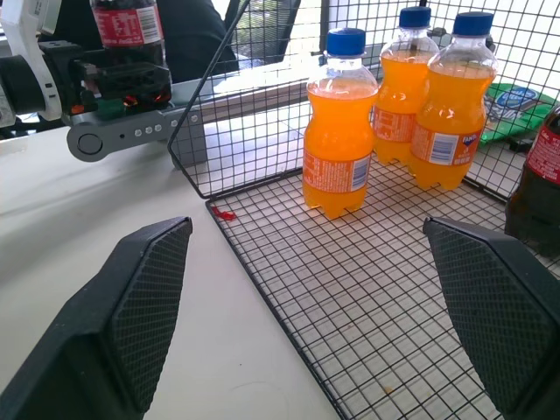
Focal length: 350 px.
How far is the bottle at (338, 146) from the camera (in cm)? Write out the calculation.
Physical size ≈ 16.2 cm
Edges: (334, 218), (346, 28)
Apparent size = √((346 − 334)² + (218 − 28)²) = 190 px
Depth = focal length × physical size ÷ apparent size = 350 × 16.2 ÷ 190 = 29.8 cm
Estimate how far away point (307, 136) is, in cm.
30.3
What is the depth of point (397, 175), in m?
0.386
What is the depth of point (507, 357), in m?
0.066
